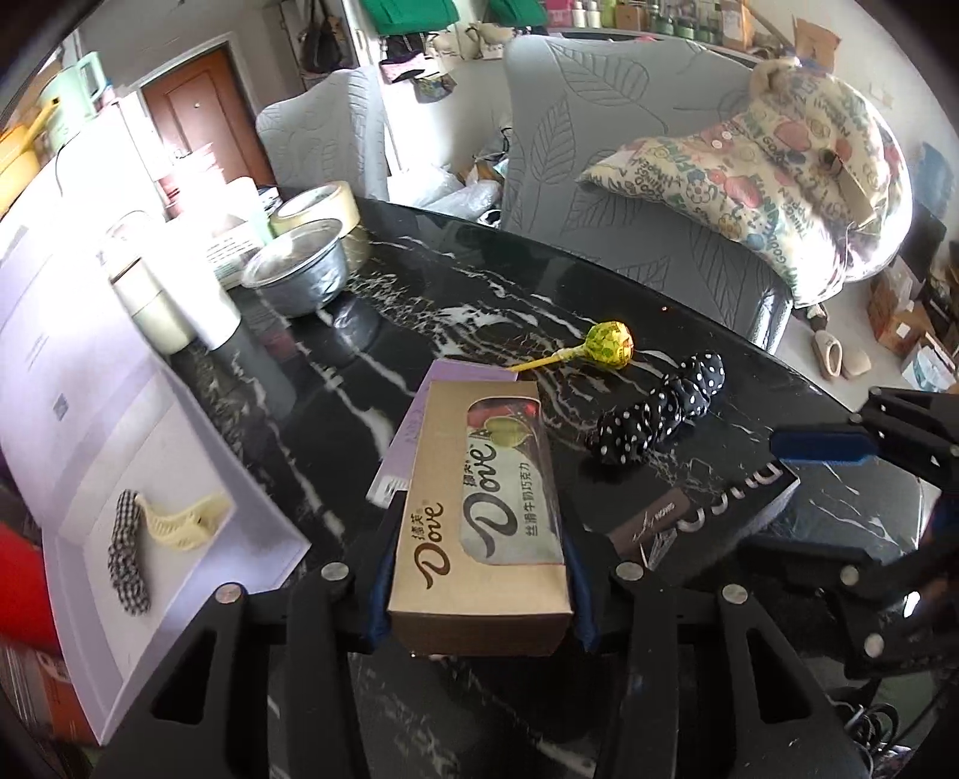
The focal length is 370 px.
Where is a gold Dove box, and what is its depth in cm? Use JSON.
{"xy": [480, 571], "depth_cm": 8.3}
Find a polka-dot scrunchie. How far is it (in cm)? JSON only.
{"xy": [624, 434], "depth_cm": 15.7}
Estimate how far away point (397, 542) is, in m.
0.09
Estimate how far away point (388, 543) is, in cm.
8.9
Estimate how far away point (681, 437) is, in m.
0.18
